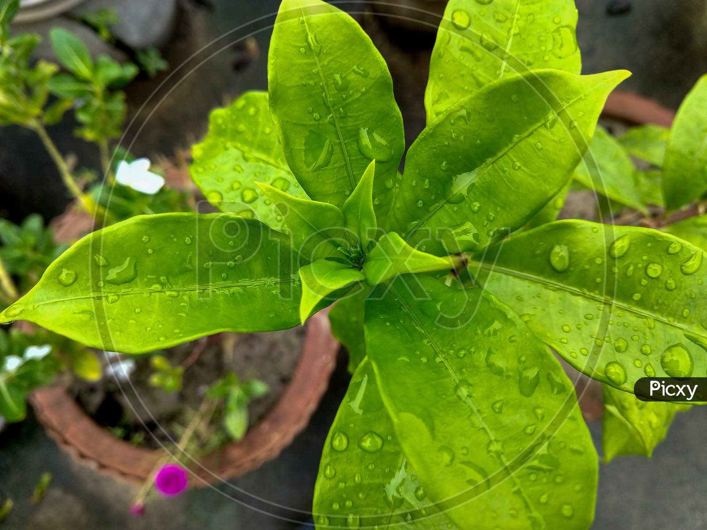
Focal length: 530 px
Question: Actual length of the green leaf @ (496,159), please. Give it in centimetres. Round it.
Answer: 12cm

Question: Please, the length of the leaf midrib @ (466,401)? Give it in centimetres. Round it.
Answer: 12cm

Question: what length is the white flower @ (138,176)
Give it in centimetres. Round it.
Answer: 3cm

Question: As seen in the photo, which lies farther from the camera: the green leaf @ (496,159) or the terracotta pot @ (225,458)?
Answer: the terracotta pot

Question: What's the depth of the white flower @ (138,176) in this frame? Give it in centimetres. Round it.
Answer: 37cm

